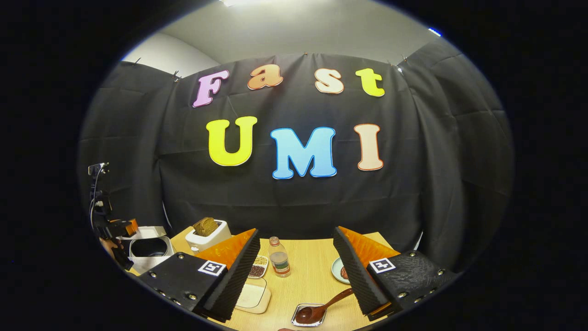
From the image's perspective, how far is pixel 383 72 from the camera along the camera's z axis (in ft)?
2.431

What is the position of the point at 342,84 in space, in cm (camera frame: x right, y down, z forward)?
(29.6, -59.9, 75.4)

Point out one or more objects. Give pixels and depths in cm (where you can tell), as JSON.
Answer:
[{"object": "rice cooker", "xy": [147, 250]}, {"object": "small metal dish", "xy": [314, 324]}, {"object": "tabletop", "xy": [308, 275], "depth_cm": 39.8}]

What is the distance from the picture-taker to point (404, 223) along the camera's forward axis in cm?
69.2

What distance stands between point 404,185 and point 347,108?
62.3 centimetres

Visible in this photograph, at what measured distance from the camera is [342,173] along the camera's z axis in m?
0.740

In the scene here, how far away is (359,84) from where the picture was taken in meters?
0.746

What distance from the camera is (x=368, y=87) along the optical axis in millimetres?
749

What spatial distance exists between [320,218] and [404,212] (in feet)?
1.791

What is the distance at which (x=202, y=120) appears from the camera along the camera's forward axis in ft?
2.445

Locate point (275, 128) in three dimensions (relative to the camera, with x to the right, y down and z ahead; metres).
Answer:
(-0.103, -0.240, 0.753)

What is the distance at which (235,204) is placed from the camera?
75.7 cm

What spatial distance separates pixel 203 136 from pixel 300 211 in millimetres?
753

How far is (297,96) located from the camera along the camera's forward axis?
0.750 metres

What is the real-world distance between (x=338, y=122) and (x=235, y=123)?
0.572m
